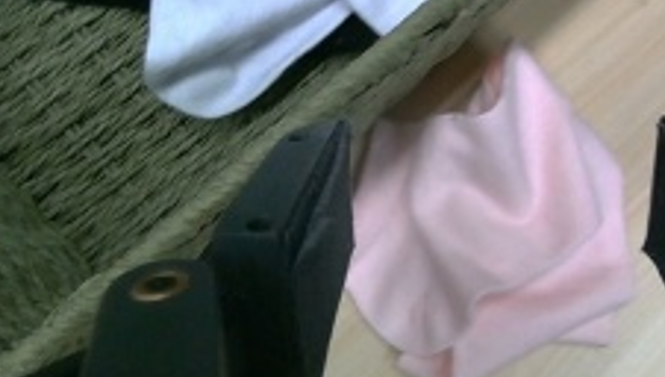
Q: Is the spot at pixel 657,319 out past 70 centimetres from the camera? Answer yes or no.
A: No
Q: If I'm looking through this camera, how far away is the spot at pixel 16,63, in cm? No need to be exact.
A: It's 27 centimetres away.
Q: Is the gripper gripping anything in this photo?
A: No, it does not appear to be gripping anything.
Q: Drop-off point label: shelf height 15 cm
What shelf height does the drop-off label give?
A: 15 cm
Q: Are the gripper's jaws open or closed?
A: They look open.
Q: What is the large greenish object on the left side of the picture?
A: It is a woven basket.
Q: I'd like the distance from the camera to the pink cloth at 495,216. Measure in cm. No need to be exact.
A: I'd estimate 25 centimetres.
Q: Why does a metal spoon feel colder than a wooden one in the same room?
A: Metal conducts heat away from your hand faster than wood does.
